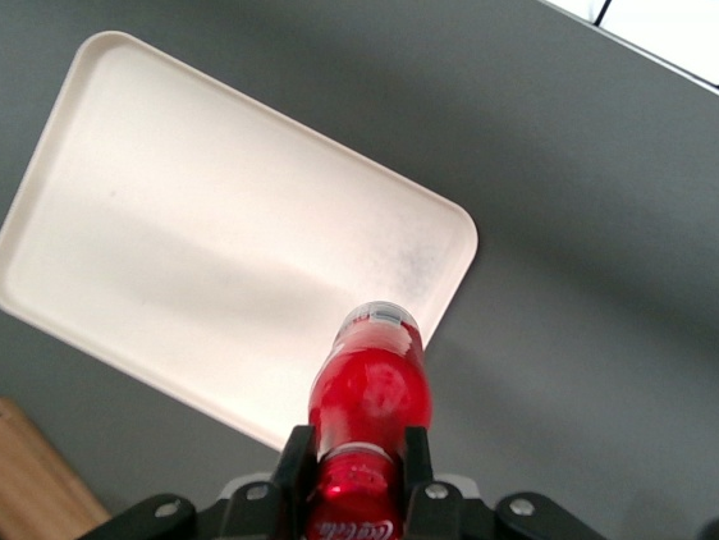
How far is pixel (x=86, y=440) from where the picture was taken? 18.5 inches
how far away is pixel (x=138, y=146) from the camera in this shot 17.5 inches
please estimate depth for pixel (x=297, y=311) 17.5 inches
